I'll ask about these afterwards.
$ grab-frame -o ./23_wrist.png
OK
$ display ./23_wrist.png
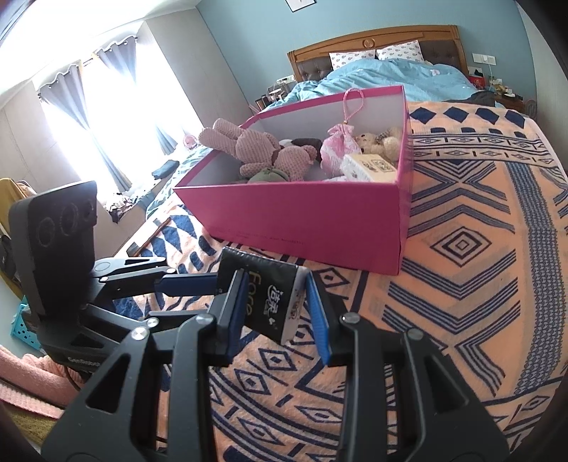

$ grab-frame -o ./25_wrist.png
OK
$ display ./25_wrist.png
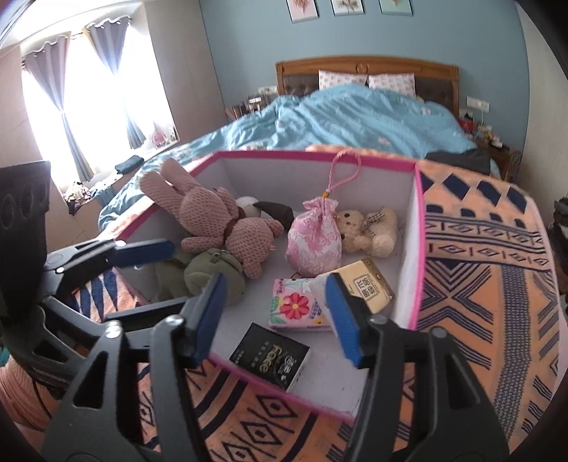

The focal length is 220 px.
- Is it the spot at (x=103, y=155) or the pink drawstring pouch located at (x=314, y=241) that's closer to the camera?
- The pink drawstring pouch located at (x=314, y=241).
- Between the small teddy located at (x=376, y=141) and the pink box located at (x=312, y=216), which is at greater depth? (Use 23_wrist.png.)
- The small teddy.
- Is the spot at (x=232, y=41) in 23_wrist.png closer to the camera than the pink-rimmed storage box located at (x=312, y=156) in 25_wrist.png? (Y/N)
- N.
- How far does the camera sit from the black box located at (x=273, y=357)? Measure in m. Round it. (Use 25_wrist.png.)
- 0.17 metres.
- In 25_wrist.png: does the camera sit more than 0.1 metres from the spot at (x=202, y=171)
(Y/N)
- Y.
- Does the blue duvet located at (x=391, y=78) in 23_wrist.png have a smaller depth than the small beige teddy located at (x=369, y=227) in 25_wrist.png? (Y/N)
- N.
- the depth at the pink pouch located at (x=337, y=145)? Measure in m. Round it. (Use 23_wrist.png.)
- 0.29 metres.
